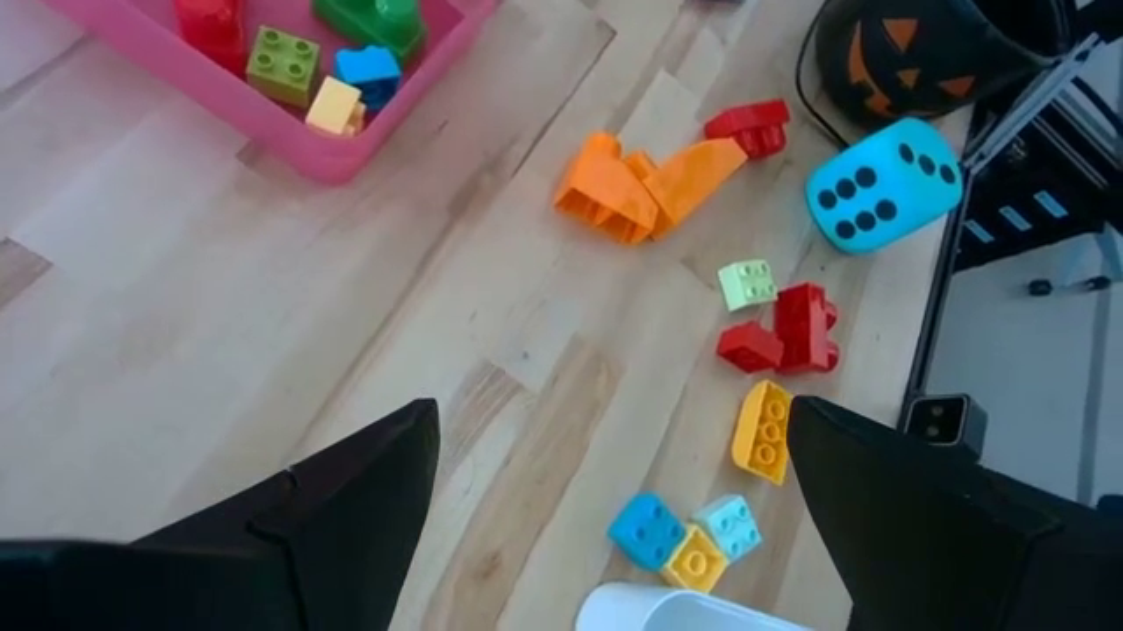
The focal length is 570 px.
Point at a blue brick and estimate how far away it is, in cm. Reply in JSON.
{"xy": [644, 531], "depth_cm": 33.1}
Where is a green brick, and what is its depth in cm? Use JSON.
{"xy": [286, 55], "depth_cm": 31.6}
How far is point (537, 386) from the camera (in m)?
0.35
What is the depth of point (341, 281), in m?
0.32
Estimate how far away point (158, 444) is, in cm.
26.9
